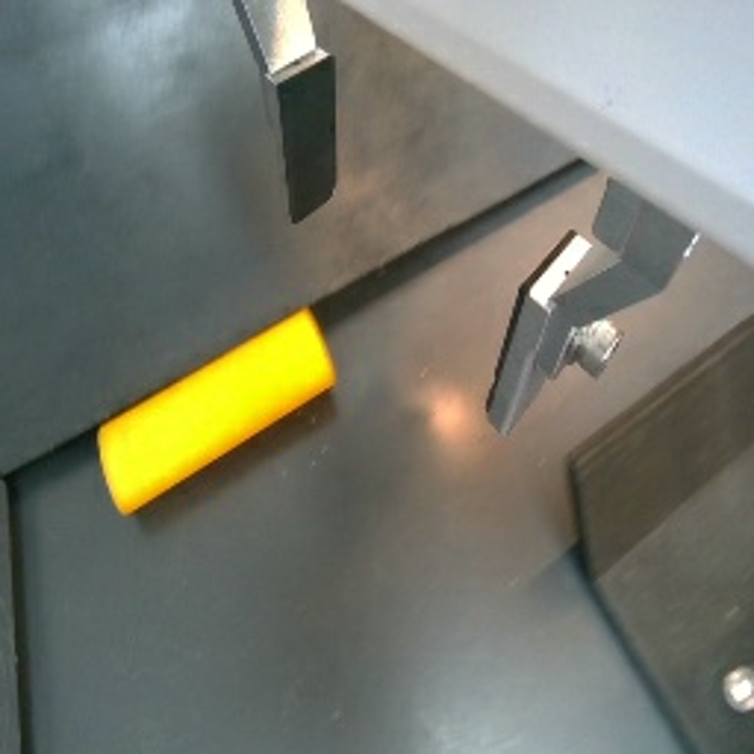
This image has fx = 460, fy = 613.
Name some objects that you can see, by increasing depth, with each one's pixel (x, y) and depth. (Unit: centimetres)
1. black metal bracket: [664, 493]; 18.4 cm
2. yellow cylinder: [213, 410]; 19.8 cm

